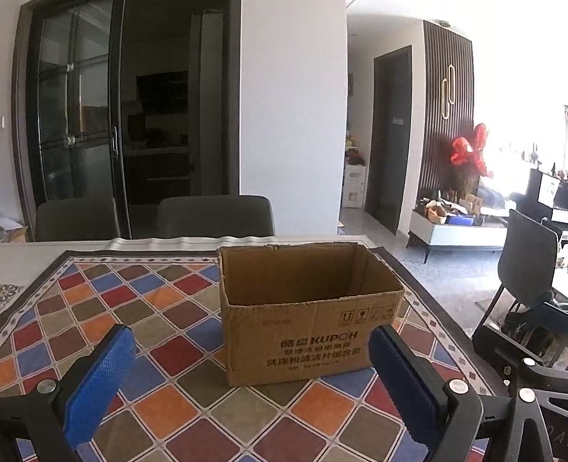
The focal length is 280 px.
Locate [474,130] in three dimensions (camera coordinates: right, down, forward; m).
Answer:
(2.009, -1.051, 2.345)

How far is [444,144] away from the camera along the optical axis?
2.39m

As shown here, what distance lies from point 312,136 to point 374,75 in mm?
2431

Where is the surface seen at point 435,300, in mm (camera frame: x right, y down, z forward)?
(348, 152, 568)

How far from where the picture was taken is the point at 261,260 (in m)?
0.44

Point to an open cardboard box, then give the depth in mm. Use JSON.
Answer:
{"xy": [308, 333], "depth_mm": 326}

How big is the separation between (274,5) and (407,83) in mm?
2009

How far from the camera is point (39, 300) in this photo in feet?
1.48

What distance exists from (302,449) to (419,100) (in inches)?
114.64

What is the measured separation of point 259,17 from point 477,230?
2586 mm

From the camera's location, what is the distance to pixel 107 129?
1.41 metres

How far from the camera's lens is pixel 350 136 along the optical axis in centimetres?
405.0

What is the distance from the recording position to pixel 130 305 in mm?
497

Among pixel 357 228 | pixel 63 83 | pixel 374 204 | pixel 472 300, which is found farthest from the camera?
pixel 374 204

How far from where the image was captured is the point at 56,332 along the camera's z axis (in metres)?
0.38

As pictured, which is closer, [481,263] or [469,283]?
[469,283]

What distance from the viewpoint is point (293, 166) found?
1.57 m

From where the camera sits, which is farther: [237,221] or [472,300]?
[472,300]
